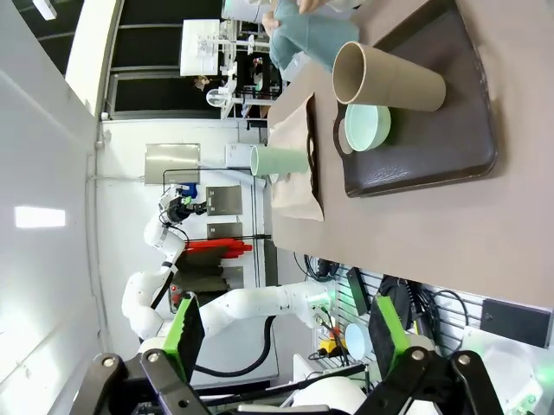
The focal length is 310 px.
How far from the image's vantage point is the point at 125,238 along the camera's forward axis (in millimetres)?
4017

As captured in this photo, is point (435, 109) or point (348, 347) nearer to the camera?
point (435, 109)

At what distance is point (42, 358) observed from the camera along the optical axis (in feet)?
6.283

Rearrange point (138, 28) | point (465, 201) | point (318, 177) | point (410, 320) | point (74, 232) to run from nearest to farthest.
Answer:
point (465, 201) → point (410, 320) → point (318, 177) → point (74, 232) → point (138, 28)

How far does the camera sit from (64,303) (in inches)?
104.29

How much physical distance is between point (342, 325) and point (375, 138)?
0.748 metres

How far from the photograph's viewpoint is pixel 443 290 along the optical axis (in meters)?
0.604

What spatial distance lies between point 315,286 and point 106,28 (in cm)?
481.4

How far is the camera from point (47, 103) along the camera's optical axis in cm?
221.7

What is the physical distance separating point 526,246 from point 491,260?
62mm

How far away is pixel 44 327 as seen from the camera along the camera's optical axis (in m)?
2.088

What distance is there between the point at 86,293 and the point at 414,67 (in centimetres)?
417.1

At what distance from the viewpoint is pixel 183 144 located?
4285mm

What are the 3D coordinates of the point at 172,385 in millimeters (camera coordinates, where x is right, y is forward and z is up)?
(-32, 79, -50)

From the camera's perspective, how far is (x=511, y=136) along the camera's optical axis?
0.310m

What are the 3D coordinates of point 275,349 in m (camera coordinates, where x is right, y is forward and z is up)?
(-0.083, 4.445, -2.032)

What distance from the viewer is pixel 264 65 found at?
306.5 centimetres

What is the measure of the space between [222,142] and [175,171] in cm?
80.2

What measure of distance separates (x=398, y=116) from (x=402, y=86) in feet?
0.513

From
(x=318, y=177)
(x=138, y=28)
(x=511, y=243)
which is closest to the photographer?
(x=511, y=243)

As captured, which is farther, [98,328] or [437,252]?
[98,328]

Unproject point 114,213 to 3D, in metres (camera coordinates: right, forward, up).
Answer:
(-2.332, 3.986, 0.015)

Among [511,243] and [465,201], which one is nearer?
[511,243]
